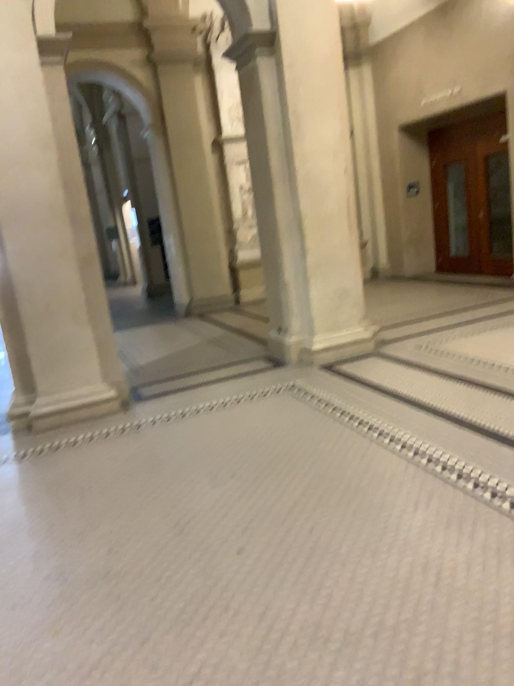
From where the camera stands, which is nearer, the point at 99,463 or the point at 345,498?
the point at 345,498

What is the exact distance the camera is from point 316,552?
2582 mm

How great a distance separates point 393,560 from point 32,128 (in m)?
4.07

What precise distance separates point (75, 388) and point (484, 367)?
350cm

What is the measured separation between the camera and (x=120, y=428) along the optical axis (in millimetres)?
4555

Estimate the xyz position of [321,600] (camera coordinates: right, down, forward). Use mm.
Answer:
(260, 1049, 2264)

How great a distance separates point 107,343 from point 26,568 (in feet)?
7.94

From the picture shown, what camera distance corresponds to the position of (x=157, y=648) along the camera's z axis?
6.95ft

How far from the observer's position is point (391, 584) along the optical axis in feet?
7.58

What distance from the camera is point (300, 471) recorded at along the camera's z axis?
3.41 meters

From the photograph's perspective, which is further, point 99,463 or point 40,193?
point 40,193

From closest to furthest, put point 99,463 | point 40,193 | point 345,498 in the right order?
point 345,498
point 99,463
point 40,193

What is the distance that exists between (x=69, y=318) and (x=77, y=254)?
0.55m

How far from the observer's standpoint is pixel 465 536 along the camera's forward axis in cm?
256

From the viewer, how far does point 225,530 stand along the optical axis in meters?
2.86

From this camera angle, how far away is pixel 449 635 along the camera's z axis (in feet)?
6.57

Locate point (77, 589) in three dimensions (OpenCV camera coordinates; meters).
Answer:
(-0.80, 1.14, 2.55)

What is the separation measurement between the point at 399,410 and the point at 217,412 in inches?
56.8

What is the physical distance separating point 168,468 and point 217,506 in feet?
2.26

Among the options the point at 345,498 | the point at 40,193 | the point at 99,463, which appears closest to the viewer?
the point at 345,498

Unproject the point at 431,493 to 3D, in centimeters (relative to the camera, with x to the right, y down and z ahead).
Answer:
(91, 82, 297)

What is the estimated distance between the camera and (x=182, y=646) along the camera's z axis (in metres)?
2.12
